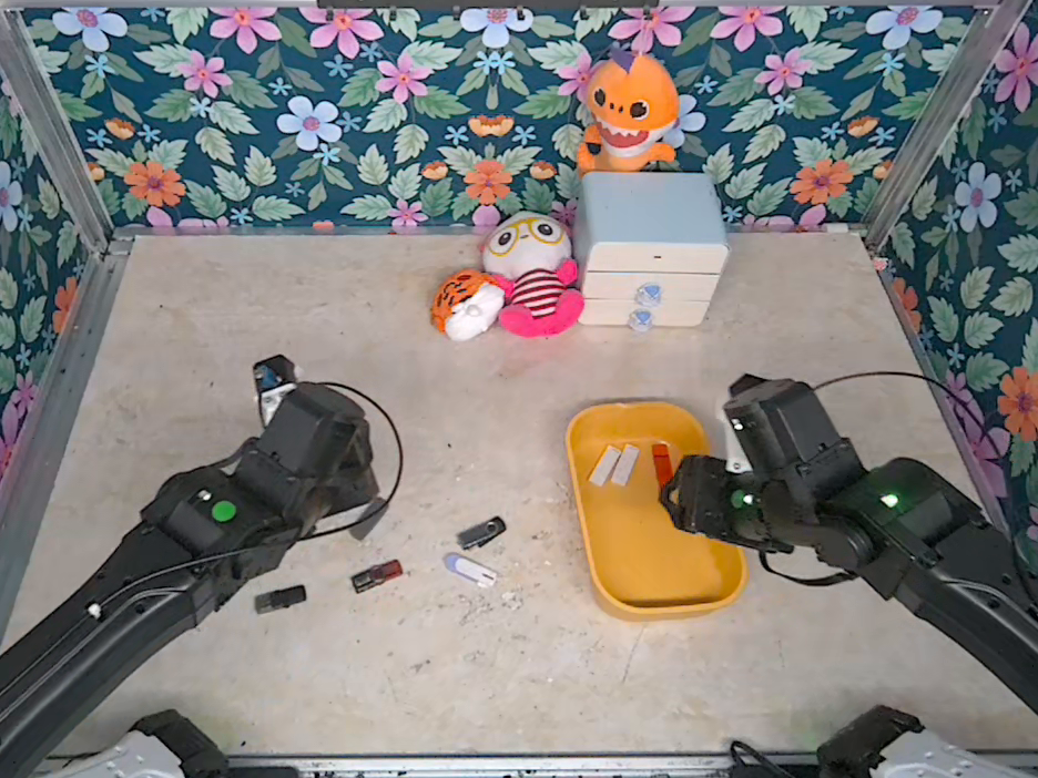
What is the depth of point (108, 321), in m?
1.134
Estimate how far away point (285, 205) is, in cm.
123.4
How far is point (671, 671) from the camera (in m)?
0.837
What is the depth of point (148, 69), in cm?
105.2
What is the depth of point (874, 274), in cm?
120.4
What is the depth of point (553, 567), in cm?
90.9
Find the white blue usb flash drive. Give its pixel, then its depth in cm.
(462, 566), 89.7 cm
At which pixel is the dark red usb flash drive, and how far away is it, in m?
(373, 576), 0.891 m
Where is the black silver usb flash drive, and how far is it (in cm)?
(481, 532), 92.3 cm
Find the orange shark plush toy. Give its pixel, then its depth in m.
(631, 109), 0.983 m
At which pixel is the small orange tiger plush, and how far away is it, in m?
(465, 304), 1.063 m
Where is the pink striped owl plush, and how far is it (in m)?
(528, 255), 1.105 m
